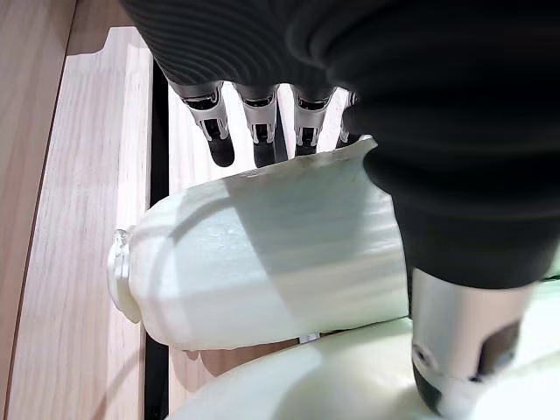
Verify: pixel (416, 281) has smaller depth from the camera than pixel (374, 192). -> yep
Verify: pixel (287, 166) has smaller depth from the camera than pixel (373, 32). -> nope
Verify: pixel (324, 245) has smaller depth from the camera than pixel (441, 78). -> nope
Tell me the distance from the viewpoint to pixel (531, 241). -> 0.044 metres
